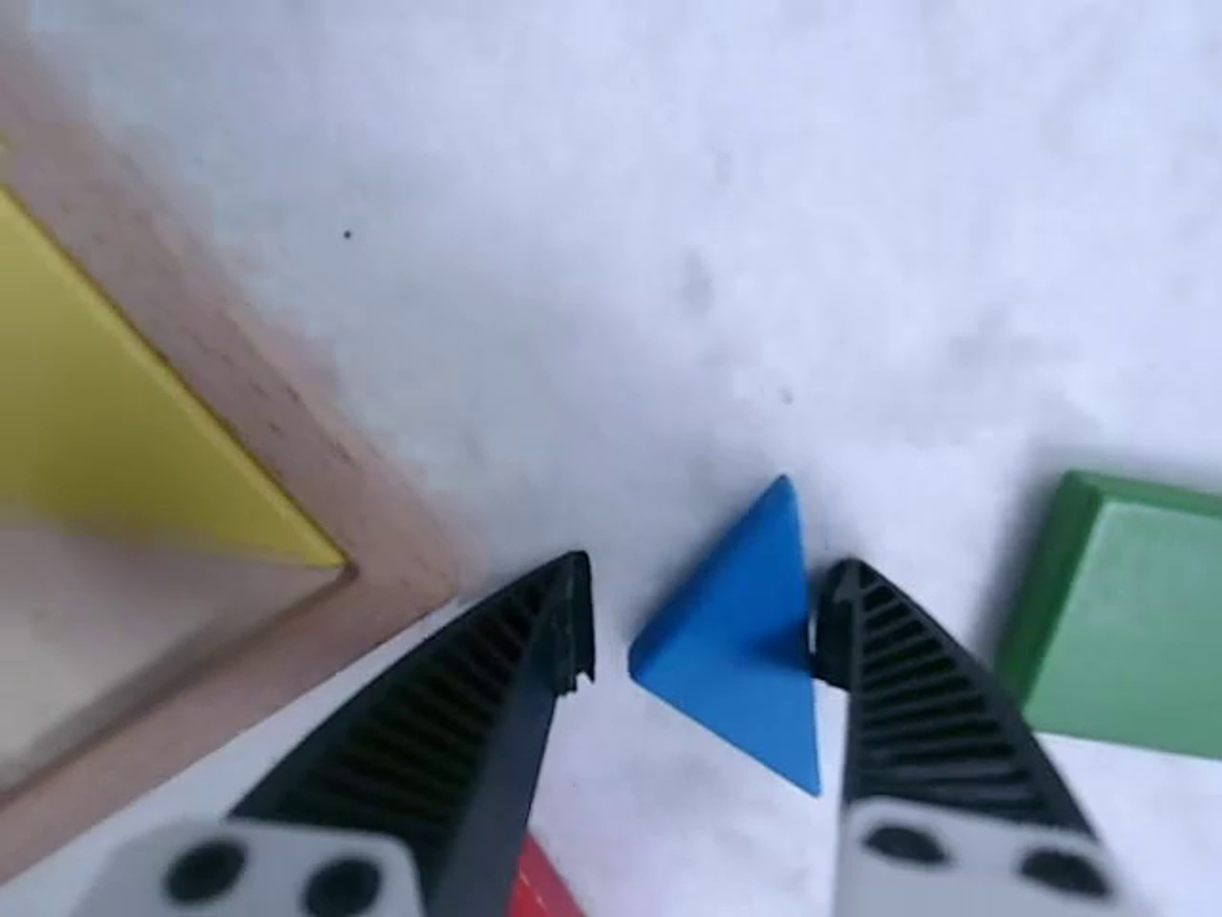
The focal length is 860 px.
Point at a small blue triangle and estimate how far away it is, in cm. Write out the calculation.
Position in the image: (745, 640)
Opposite edges: (631, 645), (808, 635)
Size in pixels = sqrt((808 - 631)**2 + (645 - 635)**2) = 177 px
Real size ~ 2.3 cm
Distance from the camera = focal length * real size / size in pixels = 860 * 2.3 / 177 = 11.2 cm
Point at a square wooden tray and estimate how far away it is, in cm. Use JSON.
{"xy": [251, 409], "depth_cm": 9.2}
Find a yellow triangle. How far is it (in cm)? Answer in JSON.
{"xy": [115, 423], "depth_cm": 9.3}
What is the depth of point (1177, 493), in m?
0.102
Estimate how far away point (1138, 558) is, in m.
0.101
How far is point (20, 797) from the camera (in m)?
0.117
